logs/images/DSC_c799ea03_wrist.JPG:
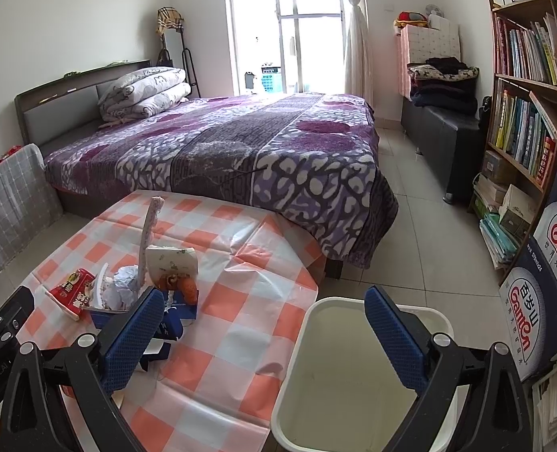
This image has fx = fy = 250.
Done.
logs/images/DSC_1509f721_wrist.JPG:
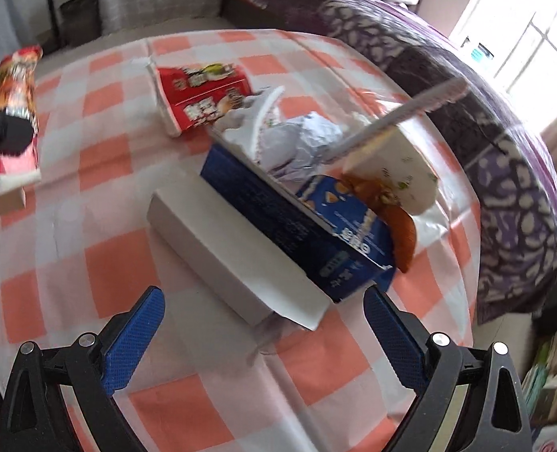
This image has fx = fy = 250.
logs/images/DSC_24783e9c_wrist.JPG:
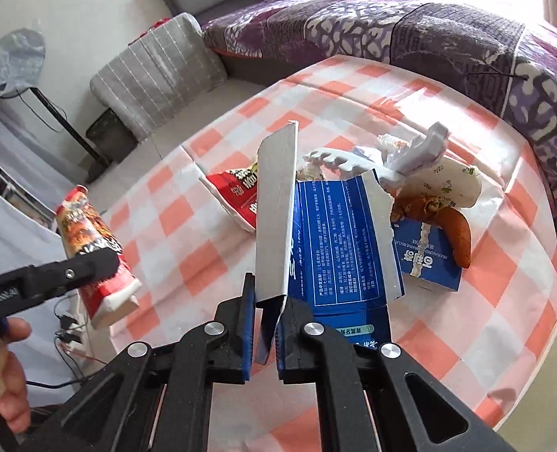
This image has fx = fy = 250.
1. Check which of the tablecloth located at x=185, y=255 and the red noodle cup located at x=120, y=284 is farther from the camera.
the tablecloth
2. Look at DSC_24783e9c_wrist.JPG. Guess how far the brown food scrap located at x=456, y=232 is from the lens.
0.6 feet
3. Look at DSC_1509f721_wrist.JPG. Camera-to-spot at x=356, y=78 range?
1.1 feet
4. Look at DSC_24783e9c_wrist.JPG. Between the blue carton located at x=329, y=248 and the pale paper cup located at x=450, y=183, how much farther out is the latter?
0.1 feet
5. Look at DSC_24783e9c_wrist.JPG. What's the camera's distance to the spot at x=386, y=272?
0.4 feet
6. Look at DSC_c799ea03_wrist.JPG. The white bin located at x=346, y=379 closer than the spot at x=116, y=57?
yes
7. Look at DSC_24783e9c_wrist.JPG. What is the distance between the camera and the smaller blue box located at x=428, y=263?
0.6 feet
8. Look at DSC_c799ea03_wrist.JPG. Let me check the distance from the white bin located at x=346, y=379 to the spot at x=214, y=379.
0.8 feet
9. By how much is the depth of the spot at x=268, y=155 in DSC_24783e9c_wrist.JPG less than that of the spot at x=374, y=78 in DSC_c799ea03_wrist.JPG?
5.9 feet
